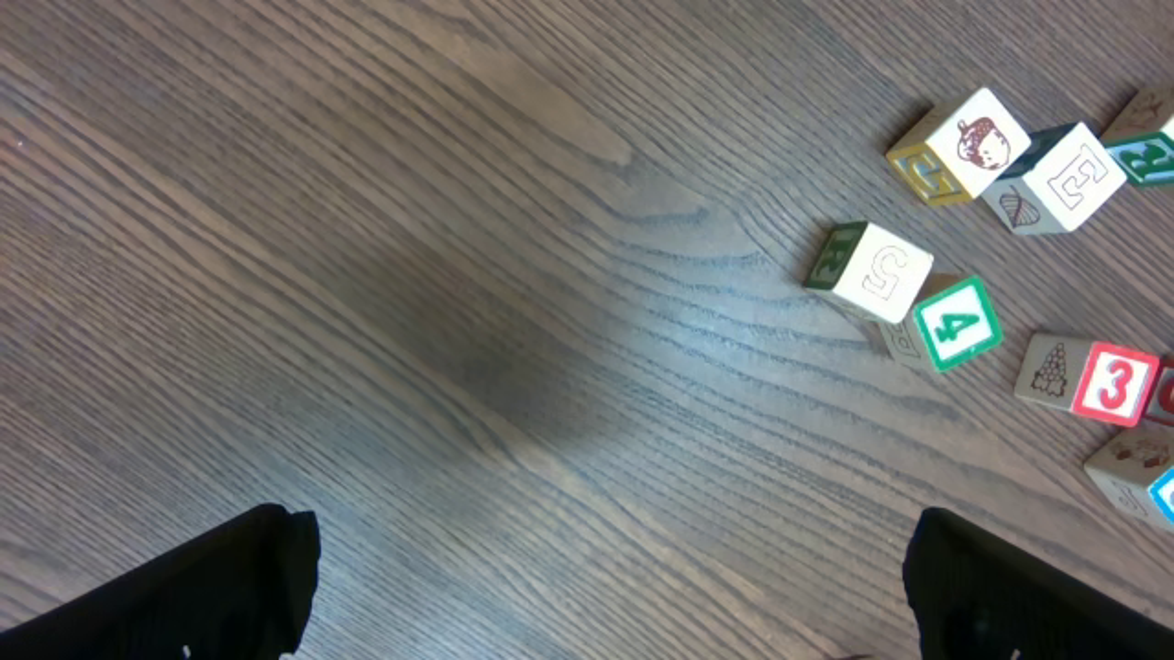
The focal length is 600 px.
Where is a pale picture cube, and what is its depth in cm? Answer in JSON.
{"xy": [1066, 176], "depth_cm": 22.5}
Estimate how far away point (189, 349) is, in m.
0.24
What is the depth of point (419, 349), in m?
0.25
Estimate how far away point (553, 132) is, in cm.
24.3
